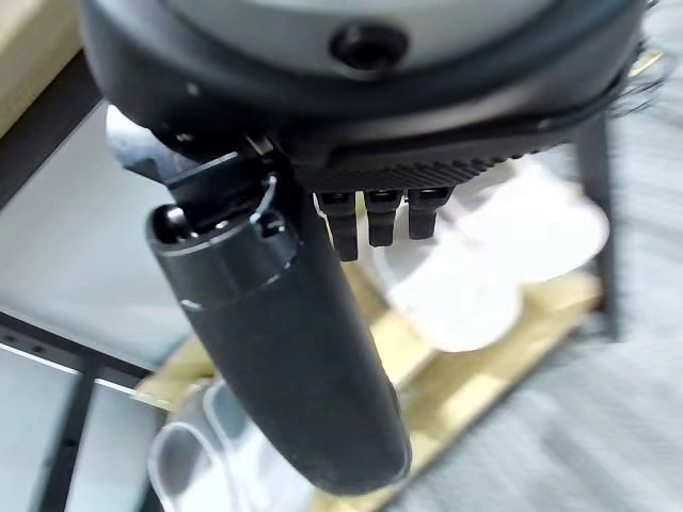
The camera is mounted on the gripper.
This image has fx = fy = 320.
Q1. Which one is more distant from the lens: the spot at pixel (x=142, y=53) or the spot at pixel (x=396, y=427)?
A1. The spot at pixel (x=396, y=427)

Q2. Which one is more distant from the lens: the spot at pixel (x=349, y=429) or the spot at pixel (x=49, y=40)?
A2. The spot at pixel (x=49, y=40)

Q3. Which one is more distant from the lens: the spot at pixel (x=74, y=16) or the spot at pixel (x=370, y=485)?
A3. The spot at pixel (x=74, y=16)

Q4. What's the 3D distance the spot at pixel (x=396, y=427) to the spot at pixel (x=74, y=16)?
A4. 354 mm

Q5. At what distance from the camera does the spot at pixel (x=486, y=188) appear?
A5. 277 mm

